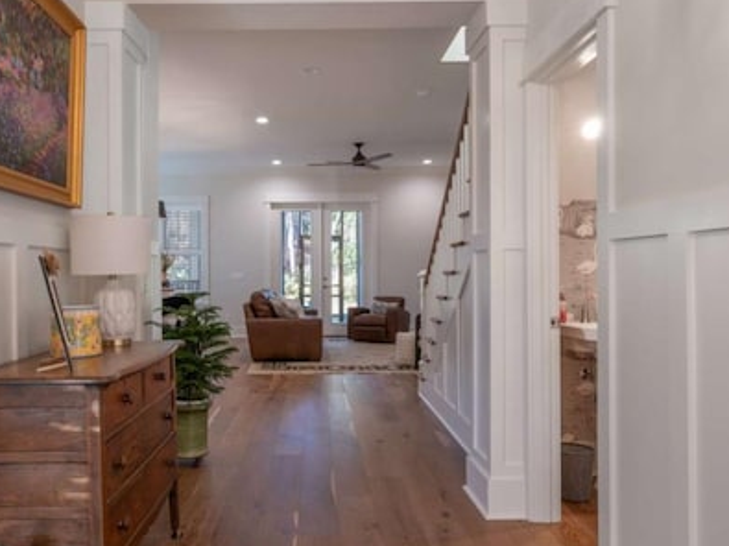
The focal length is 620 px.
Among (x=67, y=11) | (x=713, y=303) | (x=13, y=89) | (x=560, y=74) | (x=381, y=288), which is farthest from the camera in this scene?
(x=381, y=288)

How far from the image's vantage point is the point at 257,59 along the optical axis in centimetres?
498

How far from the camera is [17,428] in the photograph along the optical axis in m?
1.64

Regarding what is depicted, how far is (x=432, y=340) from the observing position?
5.01 metres

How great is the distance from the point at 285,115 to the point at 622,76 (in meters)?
5.14

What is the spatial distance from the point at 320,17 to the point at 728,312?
2239 mm

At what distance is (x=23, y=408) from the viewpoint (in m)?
1.64

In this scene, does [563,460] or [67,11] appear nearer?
[67,11]

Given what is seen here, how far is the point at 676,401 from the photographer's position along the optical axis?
5.80ft

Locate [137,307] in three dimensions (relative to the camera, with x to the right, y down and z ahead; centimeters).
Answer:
(-107, 16, 281)

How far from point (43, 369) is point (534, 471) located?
2.14 meters

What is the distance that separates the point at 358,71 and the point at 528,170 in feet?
9.53

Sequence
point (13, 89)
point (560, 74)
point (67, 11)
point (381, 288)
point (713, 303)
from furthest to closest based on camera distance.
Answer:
point (381, 288)
point (560, 74)
point (67, 11)
point (13, 89)
point (713, 303)

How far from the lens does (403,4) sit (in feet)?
9.59

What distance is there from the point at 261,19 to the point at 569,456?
263 cm

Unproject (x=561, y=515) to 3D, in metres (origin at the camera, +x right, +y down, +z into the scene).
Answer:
(0.89, 1.12, 3.02)

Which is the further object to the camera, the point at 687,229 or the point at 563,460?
the point at 563,460

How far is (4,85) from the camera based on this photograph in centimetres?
187

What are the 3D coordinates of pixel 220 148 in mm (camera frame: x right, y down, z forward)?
(-2004, -1720, 8377)

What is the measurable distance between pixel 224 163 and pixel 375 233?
2728 millimetres

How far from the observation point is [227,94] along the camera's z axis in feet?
19.4

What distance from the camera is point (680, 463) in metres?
1.75

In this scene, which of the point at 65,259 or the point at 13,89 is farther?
the point at 65,259
